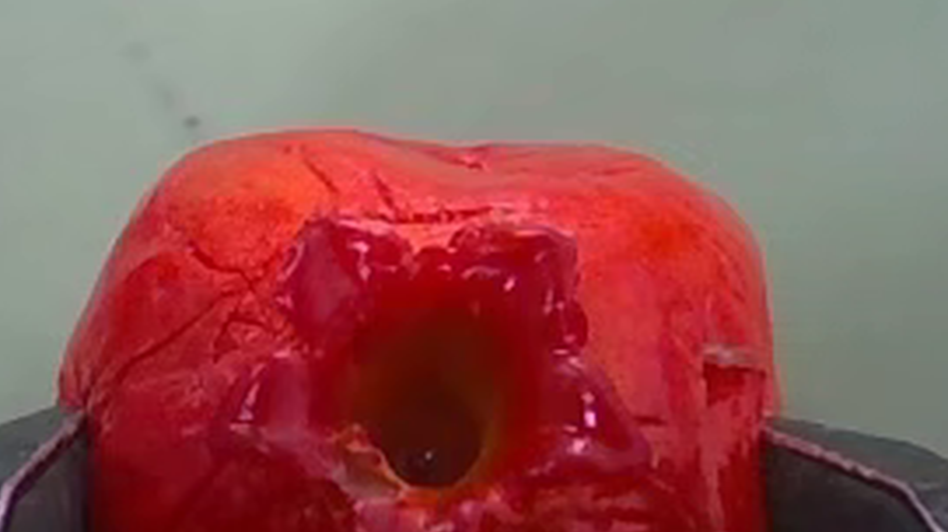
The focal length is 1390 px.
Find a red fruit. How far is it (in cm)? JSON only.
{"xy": [432, 404], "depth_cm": 8.7}
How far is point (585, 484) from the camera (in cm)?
8.1
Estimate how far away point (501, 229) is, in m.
0.087
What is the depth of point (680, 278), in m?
0.090
